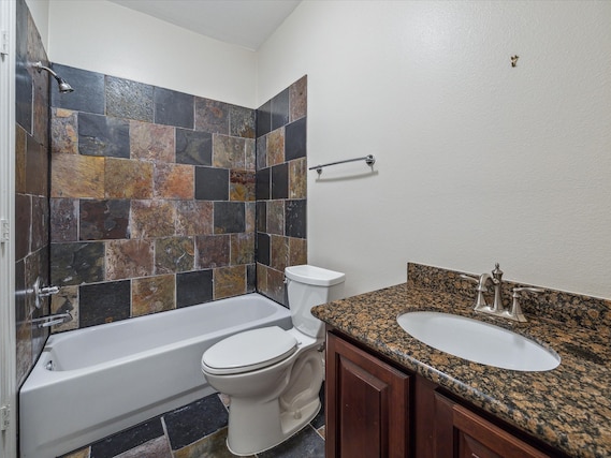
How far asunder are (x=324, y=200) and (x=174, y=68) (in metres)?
1.69

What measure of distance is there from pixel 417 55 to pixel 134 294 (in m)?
2.40

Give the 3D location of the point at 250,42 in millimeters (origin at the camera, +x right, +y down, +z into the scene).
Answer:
(-493, -1698, 2476)

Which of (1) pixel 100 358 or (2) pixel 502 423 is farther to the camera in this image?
(1) pixel 100 358

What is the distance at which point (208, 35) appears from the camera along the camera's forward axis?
2.36 meters

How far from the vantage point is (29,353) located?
1432 mm

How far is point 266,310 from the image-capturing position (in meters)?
2.37

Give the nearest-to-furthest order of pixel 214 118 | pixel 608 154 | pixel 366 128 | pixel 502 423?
pixel 502 423
pixel 608 154
pixel 366 128
pixel 214 118

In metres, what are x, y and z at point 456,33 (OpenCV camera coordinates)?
(0.62, -0.80, 1.09)

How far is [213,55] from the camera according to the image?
2.42 metres

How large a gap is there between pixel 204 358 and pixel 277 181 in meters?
1.43

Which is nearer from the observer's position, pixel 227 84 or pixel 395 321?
pixel 395 321

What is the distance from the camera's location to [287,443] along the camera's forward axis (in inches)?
56.8

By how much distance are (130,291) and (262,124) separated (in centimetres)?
177

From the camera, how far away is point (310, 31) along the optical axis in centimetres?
190

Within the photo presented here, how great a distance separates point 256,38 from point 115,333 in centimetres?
265

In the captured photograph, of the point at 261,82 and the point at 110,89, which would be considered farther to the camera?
the point at 261,82

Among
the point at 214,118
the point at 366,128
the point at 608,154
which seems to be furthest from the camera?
the point at 214,118

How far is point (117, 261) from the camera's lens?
205 centimetres

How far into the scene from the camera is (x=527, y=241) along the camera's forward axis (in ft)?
3.02

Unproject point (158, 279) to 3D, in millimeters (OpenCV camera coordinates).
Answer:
(-1174, 405, 2195)

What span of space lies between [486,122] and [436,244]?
1.68ft

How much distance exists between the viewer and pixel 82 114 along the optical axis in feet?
6.25
